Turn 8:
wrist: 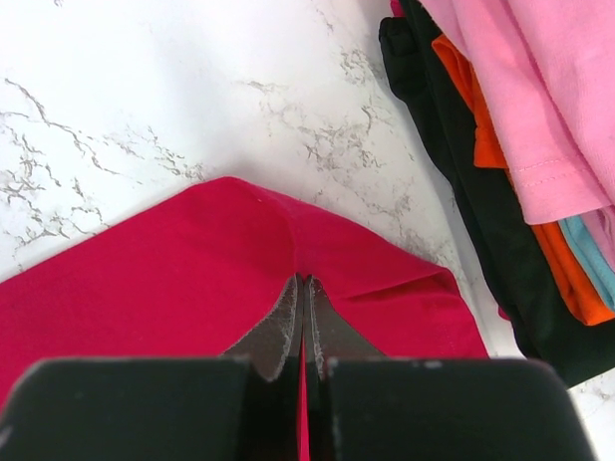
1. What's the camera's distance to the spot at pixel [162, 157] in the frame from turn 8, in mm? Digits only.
199
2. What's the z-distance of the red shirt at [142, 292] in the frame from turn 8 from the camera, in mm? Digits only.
197
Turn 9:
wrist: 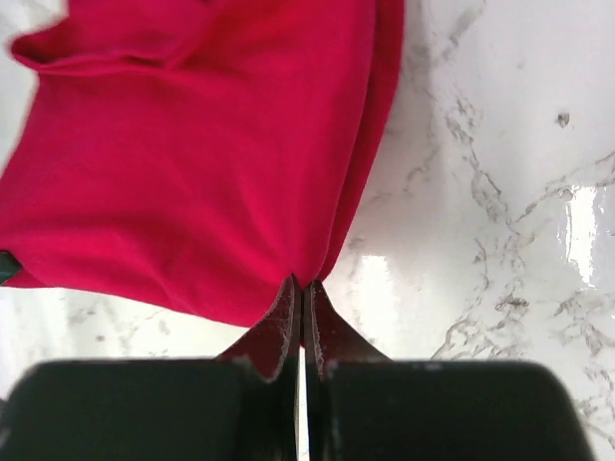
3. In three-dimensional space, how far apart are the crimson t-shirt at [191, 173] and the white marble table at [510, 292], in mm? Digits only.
168
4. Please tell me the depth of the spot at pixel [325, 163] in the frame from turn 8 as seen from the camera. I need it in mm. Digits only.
205
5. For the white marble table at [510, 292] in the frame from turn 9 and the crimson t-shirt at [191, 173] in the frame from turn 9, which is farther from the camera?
crimson t-shirt
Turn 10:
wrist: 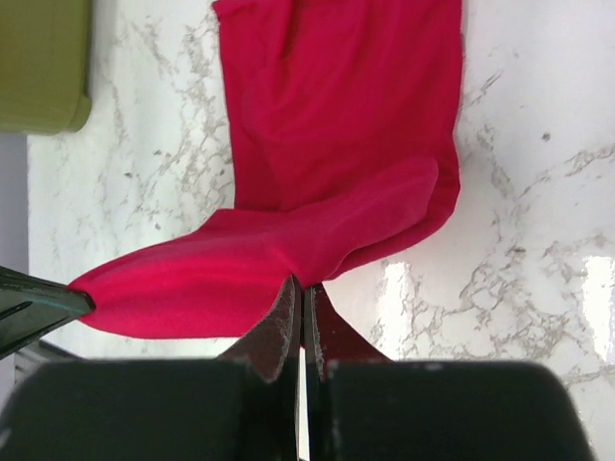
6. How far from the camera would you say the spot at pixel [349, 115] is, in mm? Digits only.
331
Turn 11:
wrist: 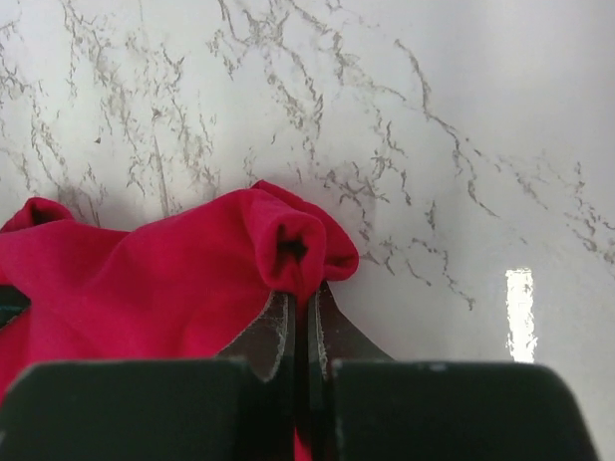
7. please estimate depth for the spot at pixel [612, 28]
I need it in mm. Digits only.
116
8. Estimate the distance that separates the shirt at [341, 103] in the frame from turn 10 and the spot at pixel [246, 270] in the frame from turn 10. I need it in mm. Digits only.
204
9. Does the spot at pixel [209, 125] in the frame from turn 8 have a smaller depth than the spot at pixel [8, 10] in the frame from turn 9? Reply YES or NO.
YES
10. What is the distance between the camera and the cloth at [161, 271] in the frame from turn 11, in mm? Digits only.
154
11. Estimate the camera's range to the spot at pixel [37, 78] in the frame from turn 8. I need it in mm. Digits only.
194
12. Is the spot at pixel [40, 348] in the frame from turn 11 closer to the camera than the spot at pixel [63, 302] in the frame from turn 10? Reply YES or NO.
YES
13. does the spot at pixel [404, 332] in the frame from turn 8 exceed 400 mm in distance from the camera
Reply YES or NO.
NO
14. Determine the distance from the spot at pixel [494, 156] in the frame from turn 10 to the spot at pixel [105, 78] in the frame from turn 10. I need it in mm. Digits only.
510
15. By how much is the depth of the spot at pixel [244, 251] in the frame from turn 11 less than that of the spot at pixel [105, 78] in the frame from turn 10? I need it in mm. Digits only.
388
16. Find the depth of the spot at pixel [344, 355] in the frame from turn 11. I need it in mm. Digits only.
78
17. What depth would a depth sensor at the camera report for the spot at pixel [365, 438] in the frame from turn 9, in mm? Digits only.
30
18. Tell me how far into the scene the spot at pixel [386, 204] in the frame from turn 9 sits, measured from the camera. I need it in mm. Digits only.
196
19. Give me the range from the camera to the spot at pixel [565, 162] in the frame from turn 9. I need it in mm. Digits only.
155
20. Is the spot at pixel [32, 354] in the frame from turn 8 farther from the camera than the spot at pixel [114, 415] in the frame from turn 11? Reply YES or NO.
YES
